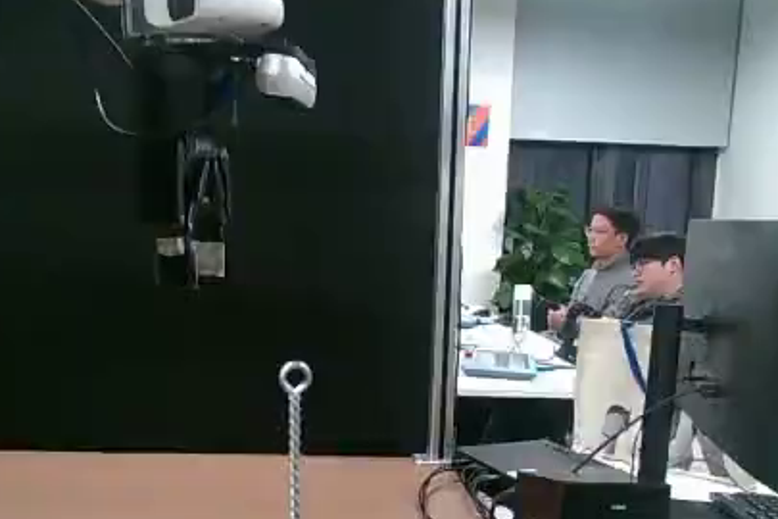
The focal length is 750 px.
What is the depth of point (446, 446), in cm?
136.5
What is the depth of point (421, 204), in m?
1.296
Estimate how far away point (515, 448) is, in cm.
128.6
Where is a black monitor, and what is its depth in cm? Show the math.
Location: (746, 268)
Endpoints: (729, 457), (753, 221)
Size in pixels = √((753 − 729)² + (457 − 221)²) = 237 px
Real size ≈ 31.5 cm
Distance from the camera = focal length × real size ÷ size in pixels = 750 × 31.5 ÷ 237 = 99.7 cm
